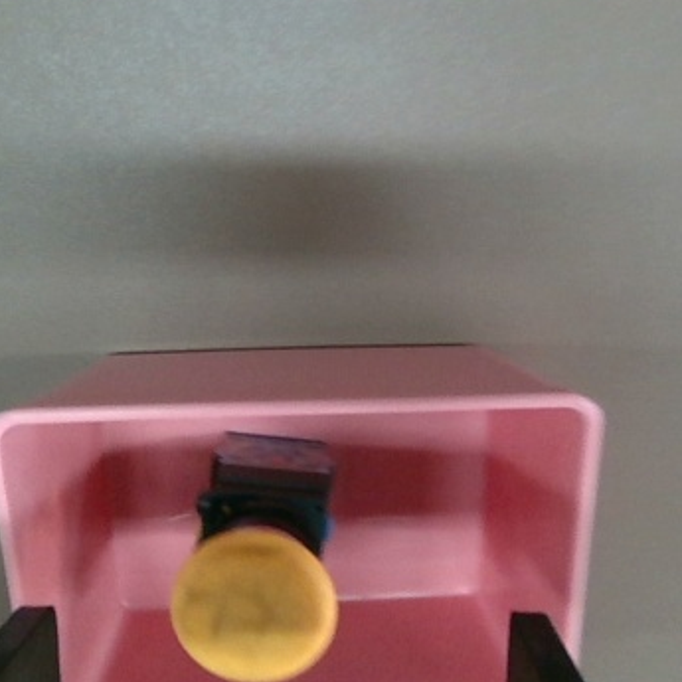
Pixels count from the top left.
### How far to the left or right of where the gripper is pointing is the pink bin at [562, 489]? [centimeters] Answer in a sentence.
Compared with the fingertips, the pink bin at [562, 489] sits off to the side by 6.9 centimeters right.

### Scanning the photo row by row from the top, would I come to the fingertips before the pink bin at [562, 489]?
No.

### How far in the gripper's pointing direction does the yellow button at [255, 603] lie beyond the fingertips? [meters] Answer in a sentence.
The approach-axis offset between the TCP and the yellow button at [255, 603] is 0.011 meters.

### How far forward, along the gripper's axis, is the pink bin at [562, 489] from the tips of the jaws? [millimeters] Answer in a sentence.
Along the tool axis, the pink bin at [562, 489] sits beyond the tool tip by 38 millimeters.

